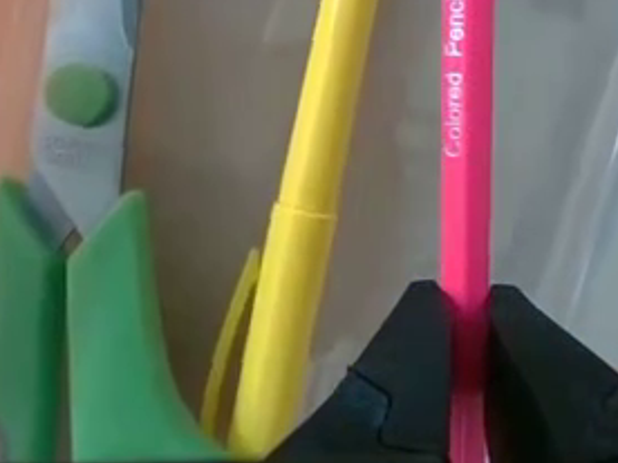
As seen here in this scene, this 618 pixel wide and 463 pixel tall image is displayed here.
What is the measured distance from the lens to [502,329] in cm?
8.8

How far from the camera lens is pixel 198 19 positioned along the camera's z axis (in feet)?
0.423

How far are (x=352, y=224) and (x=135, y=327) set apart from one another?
1.67 inches

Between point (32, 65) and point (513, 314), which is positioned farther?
point (32, 65)

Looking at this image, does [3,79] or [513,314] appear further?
[3,79]

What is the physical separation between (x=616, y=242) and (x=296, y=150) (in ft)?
0.220

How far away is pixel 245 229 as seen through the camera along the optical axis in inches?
5.28

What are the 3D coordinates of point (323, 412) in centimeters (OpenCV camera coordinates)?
(0.2, 1.7, 6.8)

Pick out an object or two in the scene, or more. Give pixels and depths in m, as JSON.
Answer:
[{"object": "pink pencil", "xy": [464, 57], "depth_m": 0.091}]

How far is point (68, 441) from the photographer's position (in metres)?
0.129

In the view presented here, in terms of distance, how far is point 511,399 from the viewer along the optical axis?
82 millimetres

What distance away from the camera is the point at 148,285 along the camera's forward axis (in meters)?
0.128

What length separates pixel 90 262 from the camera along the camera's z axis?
0.127m

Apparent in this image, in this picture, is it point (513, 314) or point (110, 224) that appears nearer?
point (513, 314)

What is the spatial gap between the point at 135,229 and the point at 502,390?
2.72 inches

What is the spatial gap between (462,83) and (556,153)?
0.054m

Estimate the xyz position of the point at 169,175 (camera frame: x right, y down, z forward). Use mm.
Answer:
(-24, -10, 132)

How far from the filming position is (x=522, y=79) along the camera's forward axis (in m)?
0.135
